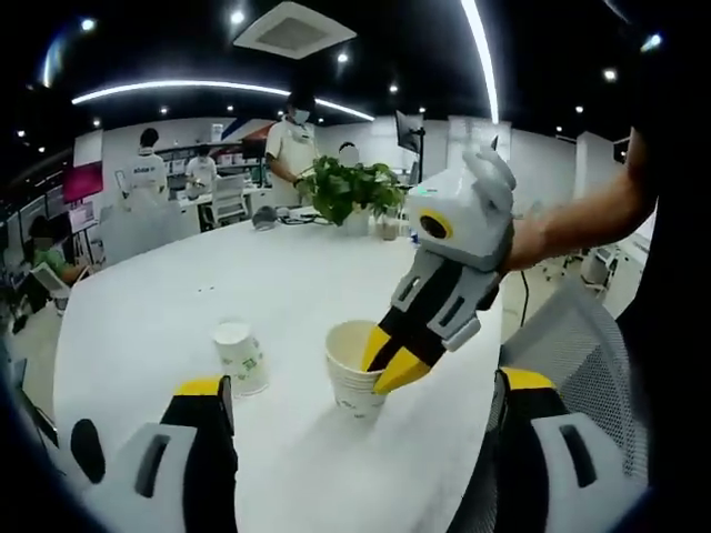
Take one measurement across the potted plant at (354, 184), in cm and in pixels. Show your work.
True size ≈ 29.9 cm
Edge pixels: (320, 213), (381, 163)
Apparent size = √((381 − 320)² + (213 − 163)²) = 79 px
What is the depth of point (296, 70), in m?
2.922
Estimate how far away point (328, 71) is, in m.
3.133
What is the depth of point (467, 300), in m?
0.162
